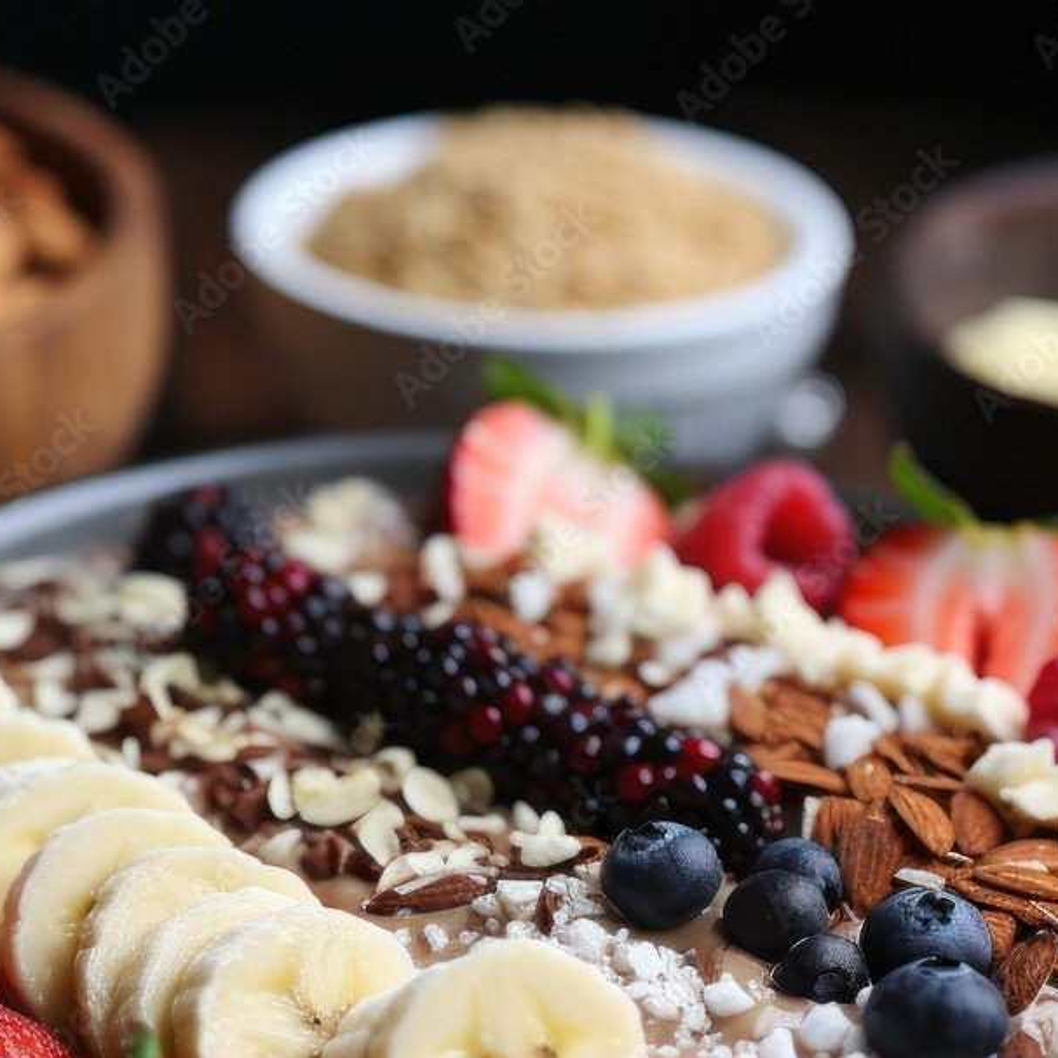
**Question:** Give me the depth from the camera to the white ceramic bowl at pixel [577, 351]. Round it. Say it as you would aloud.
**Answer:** forty-three centimetres

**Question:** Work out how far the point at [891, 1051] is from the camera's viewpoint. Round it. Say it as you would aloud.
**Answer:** twenty-nine centimetres

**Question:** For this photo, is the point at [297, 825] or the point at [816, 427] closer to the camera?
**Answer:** the point at [297, 825]

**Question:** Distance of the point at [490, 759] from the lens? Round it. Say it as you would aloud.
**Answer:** thirty-four centimetres

